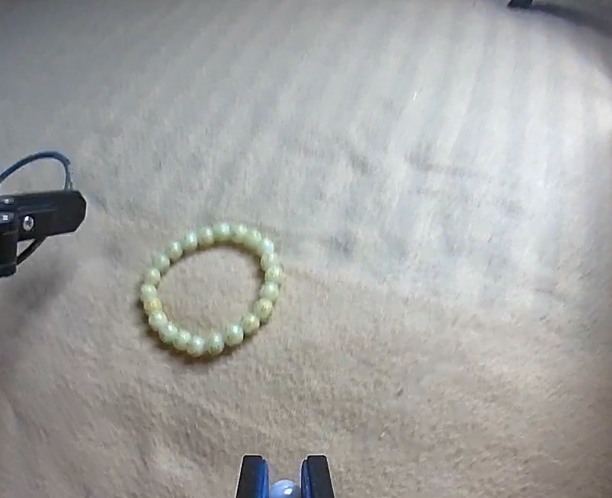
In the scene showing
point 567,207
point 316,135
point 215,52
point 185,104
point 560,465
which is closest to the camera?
point 560,465

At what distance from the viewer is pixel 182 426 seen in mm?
159

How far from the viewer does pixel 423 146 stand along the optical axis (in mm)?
218

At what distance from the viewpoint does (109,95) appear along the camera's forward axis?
0.274m

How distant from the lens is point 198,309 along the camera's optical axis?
184 millimetres

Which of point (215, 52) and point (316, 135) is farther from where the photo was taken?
point (215, 52)

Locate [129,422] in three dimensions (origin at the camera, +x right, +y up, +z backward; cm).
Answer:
(-6.9, -6.5, -16.3)

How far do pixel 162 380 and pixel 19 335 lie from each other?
0.276ft

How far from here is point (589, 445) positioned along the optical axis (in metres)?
0.138

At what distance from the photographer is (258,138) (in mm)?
231

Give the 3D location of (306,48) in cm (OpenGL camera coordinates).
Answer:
(0.1, 12.5, -27.1)

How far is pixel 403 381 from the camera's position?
0.159m

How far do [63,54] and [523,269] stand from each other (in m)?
0.356

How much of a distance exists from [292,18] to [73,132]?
0.523 feet

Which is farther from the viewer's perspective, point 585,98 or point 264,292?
point 585,98

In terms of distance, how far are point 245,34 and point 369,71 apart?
92 millimetres

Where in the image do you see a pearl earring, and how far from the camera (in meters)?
(286, 495), 0.110 meters

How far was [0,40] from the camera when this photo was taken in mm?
370
